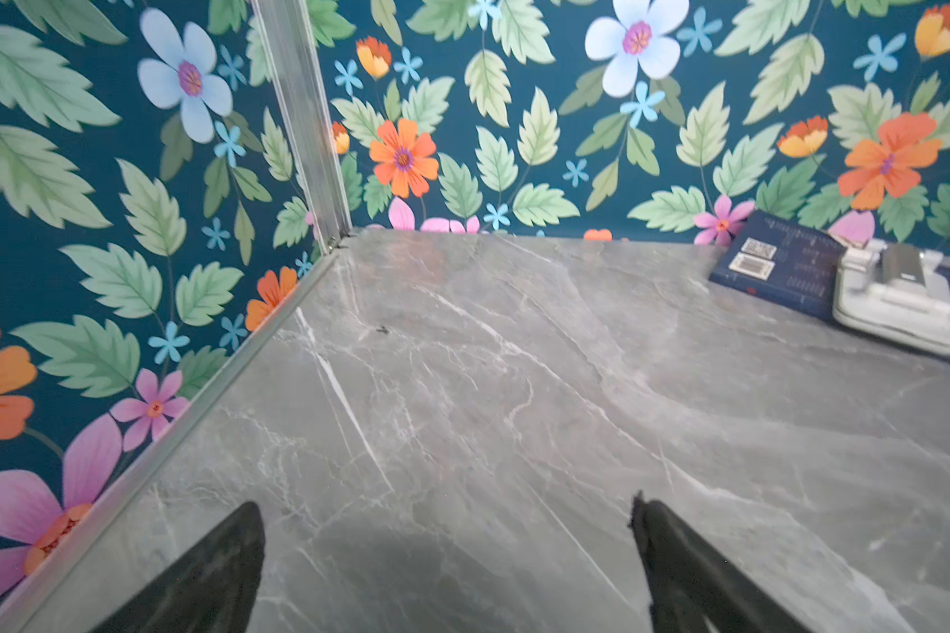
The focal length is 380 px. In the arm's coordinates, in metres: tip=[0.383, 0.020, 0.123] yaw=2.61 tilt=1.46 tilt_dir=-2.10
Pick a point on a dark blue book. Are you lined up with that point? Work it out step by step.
Dark blue book: pixel (783, 271)
Spot straight below the gripper: below the picture
Error right in the picture ≈ 0.297 m
Error up in the picture ≈ 0.245 m
Picture right, in the arm's axes = (cos(yaw), sin(yaw)) = (cos(2.61), sin(2.61)) = (-0.862, 0.507)
Picture up, in the arm's axes = (-sin(yaw), cos(yaw)) = (-0.507, -0.862)
Move = error right · picture right + error up · picture up = 0.297 · (-0.862, 0.507) + 0.245 · (-0.507, -0.862) = (-0.380, -0.061) m
Target = tip + move = (0.383, 0.020) + (-0.380, -0.061) = (0.003, -0.041) m
Distance to move = √((-0.380)² + (-0.061)²) = 0.385 m
Lined up (within 0.02 m)? 0.385 ≥ 0.02, so no
